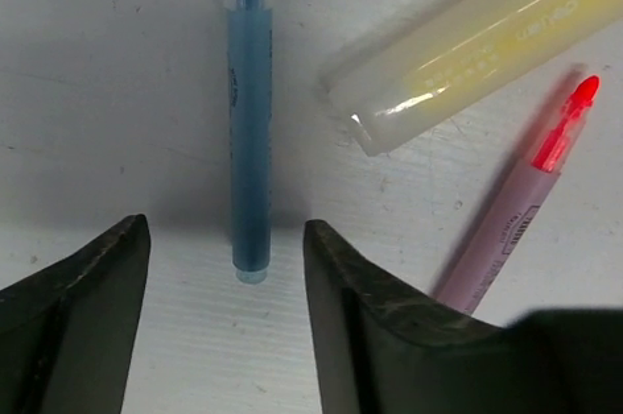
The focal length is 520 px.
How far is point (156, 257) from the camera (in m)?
0.164
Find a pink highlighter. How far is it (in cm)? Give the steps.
Pixel: (533, 178)
Edge pixels: (506, 181), (542, 204)
Apparent size = √((542 − 506)² + (204 − 181)²) = 43 px
True size ≈ 1.1 cm
Depth = focal length × true size / apparent size = 520 × 1.1 / 43 = 13.3 cm
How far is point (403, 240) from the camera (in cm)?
15.9
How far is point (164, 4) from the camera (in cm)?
12.7
